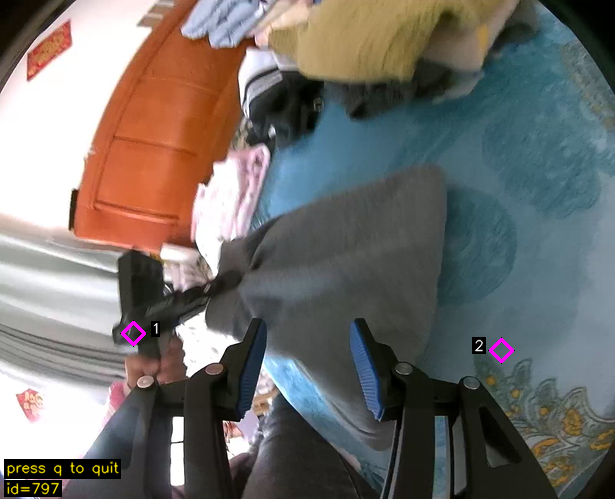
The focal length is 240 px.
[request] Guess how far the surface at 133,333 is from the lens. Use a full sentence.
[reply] From the lens, the surface at 133,333 is about 20.3 cm away.
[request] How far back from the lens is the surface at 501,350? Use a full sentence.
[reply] Relative to the camera, the surface at 501,350 sits at a depth of 12.0 cm.
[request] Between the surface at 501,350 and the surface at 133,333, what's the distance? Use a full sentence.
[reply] The segment joining the surface at 501,350 and the surface at 133,333 has a length of 34.6 cm.
